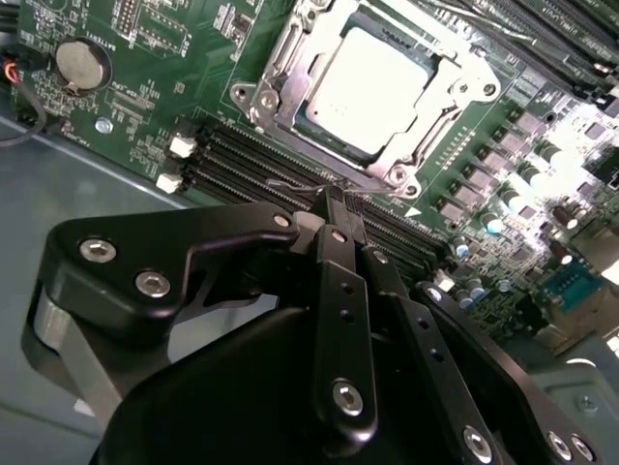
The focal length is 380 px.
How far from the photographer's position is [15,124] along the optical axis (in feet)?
0.586

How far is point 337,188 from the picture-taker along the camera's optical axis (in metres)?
0.157

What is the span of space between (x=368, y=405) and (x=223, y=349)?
0.028 metres

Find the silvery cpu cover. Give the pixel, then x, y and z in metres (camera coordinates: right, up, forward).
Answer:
(455,75), at (0.061, 0.064, 0.158)

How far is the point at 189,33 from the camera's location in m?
0.161

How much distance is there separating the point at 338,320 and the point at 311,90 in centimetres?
11.3

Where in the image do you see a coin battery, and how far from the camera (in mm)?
(83, 60), 163 mm

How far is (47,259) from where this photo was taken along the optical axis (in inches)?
2.71

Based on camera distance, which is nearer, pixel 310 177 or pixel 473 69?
pixel 473 69

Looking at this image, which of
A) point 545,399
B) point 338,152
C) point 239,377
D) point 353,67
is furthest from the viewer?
point 338,152

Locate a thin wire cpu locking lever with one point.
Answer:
(289,184)

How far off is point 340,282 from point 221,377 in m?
0.040

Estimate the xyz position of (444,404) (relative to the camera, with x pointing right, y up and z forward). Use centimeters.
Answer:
(2.6, -3.3, 7.2)

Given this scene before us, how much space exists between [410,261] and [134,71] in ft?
0.545

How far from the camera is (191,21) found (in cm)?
15.9

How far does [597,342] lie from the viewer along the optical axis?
0.629 feet

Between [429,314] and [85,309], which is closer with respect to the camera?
[85,309]

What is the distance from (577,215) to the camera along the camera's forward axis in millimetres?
192

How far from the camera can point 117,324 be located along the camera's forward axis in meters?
0.068

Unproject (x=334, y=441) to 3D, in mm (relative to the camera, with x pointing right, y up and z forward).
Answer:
(4, -33, 60)
